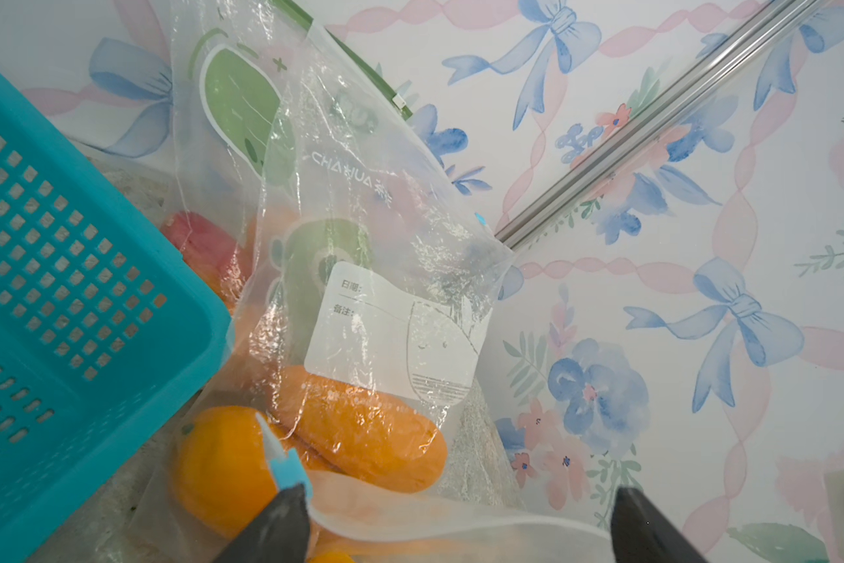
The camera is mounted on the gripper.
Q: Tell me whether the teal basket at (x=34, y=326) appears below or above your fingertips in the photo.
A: In the photo, the teal basket at (x=34, y=326) is above the fingertips.
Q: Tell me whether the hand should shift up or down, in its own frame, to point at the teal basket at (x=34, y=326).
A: You'd move down.
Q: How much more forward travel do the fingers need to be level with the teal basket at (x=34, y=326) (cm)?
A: Something like 16cm.
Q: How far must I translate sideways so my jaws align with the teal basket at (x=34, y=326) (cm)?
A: It comes to 27cm left.
